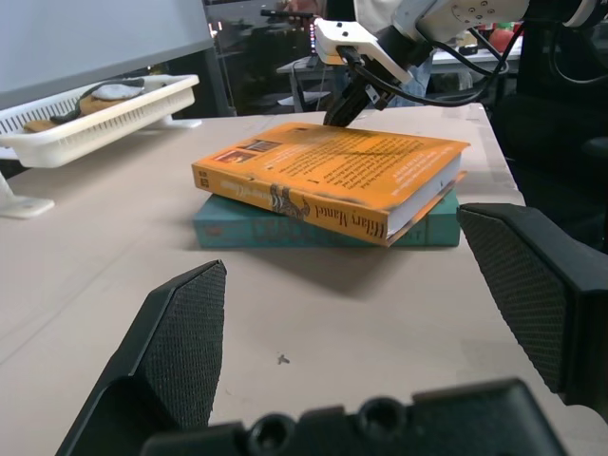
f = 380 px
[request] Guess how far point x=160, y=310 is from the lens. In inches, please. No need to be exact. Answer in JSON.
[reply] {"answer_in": 3}
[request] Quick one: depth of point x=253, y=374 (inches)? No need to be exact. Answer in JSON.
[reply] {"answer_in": 9}
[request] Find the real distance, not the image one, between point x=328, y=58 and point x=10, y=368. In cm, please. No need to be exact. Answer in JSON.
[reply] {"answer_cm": 37}
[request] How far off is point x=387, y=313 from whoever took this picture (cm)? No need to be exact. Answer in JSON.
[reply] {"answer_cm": 27}
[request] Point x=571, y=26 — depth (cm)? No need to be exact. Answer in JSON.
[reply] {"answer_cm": 31}
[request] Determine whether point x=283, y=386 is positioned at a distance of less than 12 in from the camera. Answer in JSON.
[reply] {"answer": true}
